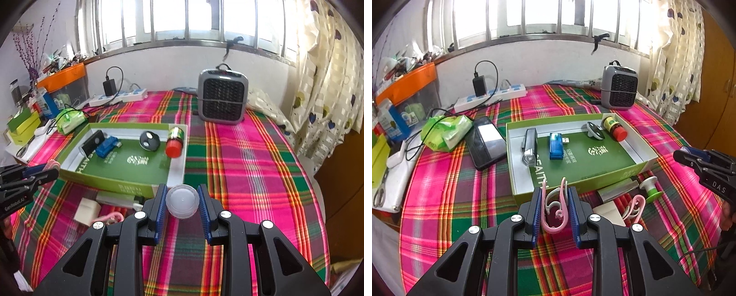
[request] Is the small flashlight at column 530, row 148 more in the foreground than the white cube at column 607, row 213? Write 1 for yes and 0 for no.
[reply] 0
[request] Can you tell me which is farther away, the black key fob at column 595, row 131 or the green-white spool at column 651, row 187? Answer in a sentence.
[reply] Of the black key fob at column 595, row 131 and the green-white spool at column 651, row 187, the more remote from the camera is the black key fob.
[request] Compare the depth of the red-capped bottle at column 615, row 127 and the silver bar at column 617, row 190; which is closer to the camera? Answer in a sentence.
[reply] Of the two, the red-capped bottle at column 615, row 127 and the silver bar at column 617, row 190, the one nearest the camera is the silver bar.
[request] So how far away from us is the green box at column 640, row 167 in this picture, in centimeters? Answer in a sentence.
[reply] The estimated depth of the green box at column 640, row 167 from the camera is 19.4 cm.
